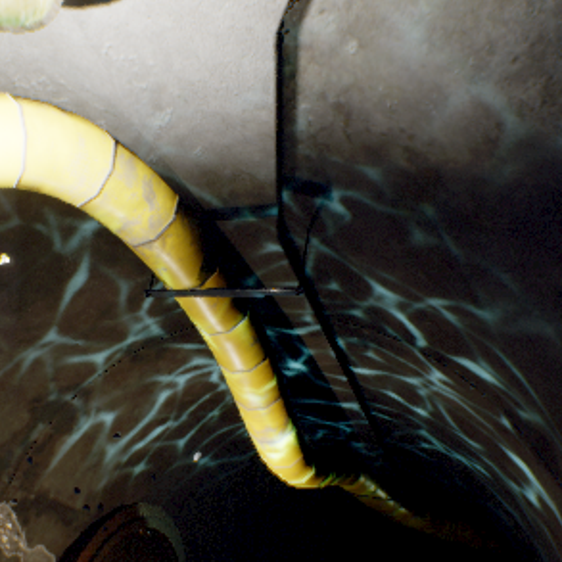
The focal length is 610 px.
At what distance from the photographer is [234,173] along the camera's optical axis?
11.0 ft

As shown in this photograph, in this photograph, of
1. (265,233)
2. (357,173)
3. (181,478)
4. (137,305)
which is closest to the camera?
(357,173)

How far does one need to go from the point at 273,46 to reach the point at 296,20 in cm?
13

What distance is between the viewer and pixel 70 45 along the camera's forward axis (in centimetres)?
273

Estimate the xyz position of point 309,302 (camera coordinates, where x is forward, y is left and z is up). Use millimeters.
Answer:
(4508, -170, -174)

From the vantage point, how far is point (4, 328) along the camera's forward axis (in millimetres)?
4283

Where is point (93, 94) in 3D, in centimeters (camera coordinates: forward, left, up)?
(298, 93, 89)

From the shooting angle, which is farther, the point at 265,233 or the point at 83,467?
the point at 83,467

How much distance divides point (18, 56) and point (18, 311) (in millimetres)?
2050

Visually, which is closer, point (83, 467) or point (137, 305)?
point (137, 305)

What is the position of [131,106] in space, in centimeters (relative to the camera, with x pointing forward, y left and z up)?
(301, 75, 84)

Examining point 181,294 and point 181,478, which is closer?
point 181,294

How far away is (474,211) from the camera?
2.93 meters

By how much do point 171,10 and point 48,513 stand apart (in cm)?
470

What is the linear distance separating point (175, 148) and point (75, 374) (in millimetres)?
2633

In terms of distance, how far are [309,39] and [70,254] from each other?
2.30m

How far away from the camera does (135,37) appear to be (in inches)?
105

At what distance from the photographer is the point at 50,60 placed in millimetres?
2817

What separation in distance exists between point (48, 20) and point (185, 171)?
1.43 meters

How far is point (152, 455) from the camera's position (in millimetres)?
6509

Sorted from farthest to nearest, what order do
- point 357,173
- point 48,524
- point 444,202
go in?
point 48,524
point 357,173
point 444,202

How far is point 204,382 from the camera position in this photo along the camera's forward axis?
6063 millimetres

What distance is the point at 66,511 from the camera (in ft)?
18.4
